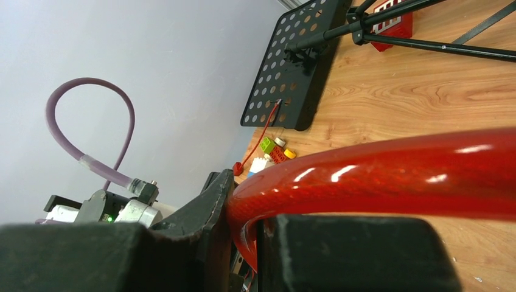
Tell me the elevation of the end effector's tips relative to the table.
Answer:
0.302 metres
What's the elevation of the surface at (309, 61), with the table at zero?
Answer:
0.042 metres
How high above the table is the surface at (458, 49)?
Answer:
0.040 metres
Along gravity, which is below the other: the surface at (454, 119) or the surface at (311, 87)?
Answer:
the surface at (454, 119)
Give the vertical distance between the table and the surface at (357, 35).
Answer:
0.077 metres
